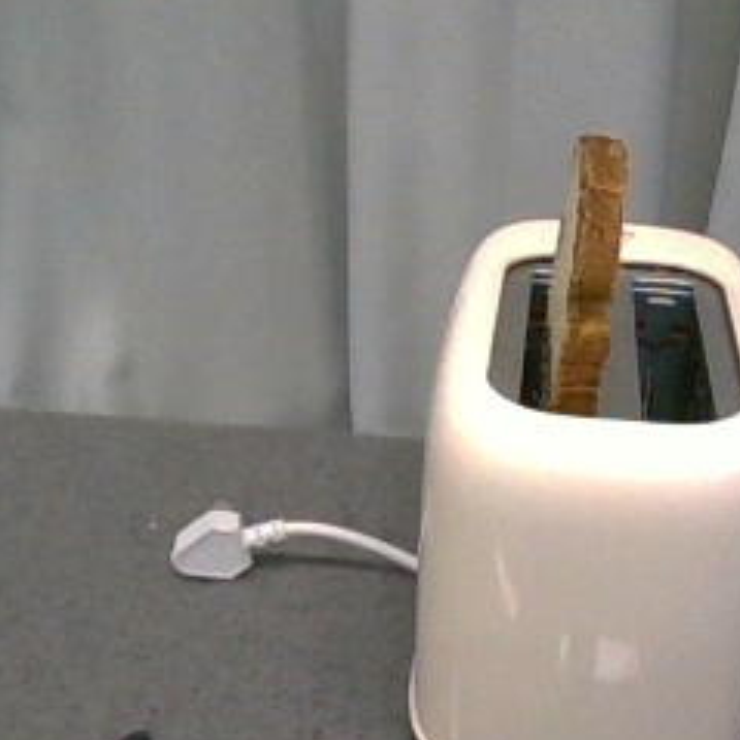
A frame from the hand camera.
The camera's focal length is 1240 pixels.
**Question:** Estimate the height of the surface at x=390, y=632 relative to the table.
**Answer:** It's 0.000 m up.

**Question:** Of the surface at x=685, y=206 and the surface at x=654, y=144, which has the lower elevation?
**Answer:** It's the surface at x=685, y=206.

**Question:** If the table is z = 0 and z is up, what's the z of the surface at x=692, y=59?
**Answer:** It's 0.224 m up.

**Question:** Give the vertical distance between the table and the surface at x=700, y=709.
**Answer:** It's 0.060 m up.

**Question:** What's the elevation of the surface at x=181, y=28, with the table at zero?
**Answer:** It's 0.224 m up.

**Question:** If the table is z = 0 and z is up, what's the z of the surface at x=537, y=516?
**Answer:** It's 0.139 m up.

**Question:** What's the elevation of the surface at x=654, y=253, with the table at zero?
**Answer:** It's 0.170 m up.

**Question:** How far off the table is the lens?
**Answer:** The camera is at 0.346 m.

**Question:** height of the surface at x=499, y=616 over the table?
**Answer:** It's 0.098 m up.

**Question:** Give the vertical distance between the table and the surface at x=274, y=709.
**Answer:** It's 0.000 m up.

